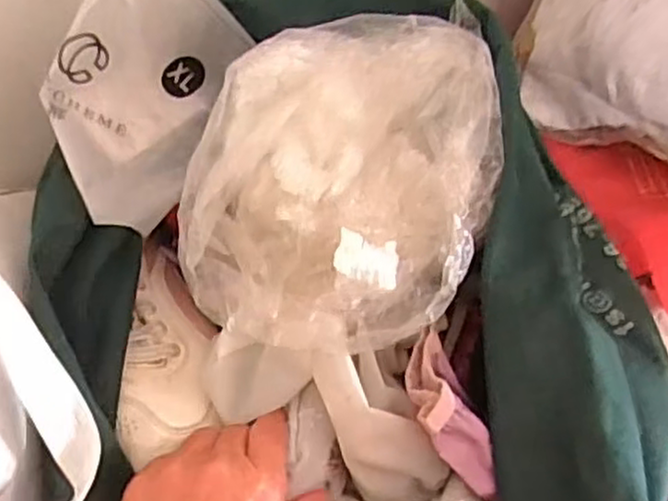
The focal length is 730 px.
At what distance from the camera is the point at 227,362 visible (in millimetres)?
387

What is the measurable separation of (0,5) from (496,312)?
36.3cm

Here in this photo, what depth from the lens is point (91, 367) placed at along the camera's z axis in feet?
1.279

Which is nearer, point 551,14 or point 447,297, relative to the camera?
point 447,297

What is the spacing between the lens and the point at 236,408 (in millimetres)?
387

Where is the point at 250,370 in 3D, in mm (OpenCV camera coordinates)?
(-45, 65, 390)

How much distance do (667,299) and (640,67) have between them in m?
0.172

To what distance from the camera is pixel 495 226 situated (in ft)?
1.208

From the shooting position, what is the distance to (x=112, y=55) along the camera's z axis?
1.415 ft

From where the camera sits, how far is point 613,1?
1.762 feet

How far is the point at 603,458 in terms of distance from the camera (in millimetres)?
332

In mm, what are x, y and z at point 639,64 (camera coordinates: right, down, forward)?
(214, -131, 513)

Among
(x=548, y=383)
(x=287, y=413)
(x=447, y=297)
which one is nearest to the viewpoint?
(x=447, y=297)

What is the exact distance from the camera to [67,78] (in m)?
0.421

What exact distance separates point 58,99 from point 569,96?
0.376 meters

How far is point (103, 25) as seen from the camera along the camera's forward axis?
1.348ft

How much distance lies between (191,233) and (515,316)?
0.525ft

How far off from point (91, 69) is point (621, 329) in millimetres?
347

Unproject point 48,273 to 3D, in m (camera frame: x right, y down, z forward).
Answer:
(-0.153, 0.012, 0.387)

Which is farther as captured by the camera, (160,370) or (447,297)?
(160,370)

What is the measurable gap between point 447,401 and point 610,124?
30.2cm

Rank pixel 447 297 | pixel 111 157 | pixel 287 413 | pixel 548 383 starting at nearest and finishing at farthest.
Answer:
pixel 447 297, pixel 548 383, pixel 287 413, pixel 111 157

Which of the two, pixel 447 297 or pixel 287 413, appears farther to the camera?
pixel 287 413
